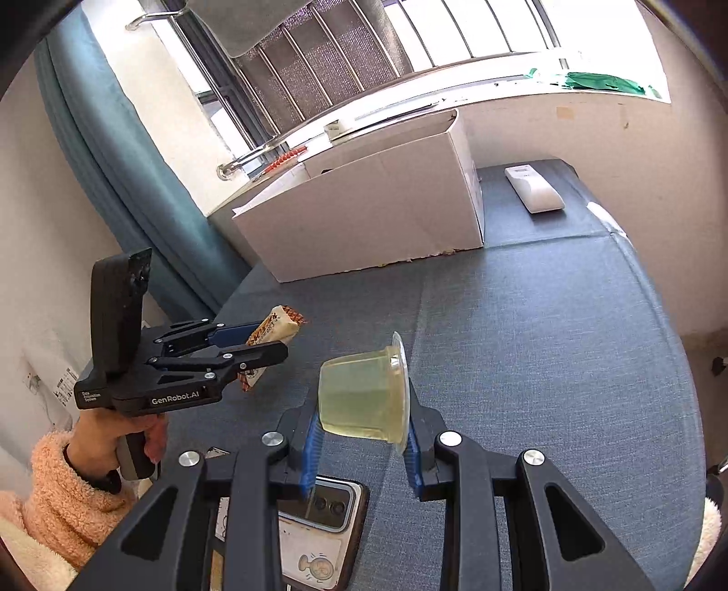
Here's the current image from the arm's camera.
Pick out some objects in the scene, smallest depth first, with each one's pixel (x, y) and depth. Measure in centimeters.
- smartphone: [320, 533]; 12.7 cm
- white cardboard box: [409, 189]; 23.5 cm
- white plastic device: [537, 195]; 24.5 cm

